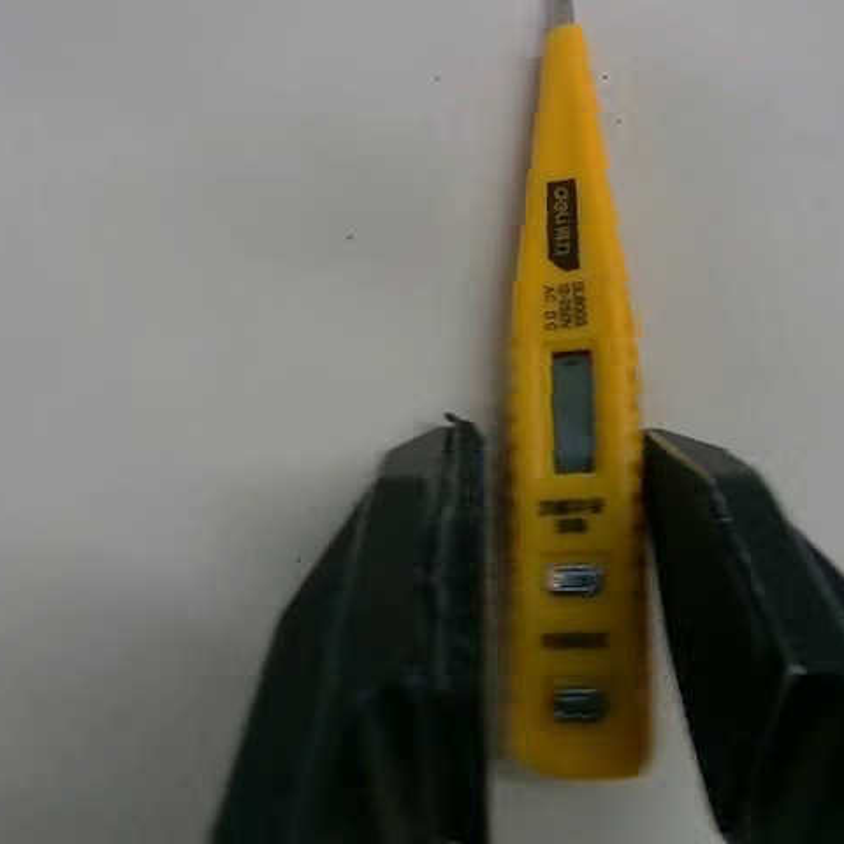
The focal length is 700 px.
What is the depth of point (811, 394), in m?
0.10
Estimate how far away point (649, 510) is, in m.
0.09
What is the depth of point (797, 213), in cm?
11.1
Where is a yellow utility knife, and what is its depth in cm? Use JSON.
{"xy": [579, 720], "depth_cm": 8.4}
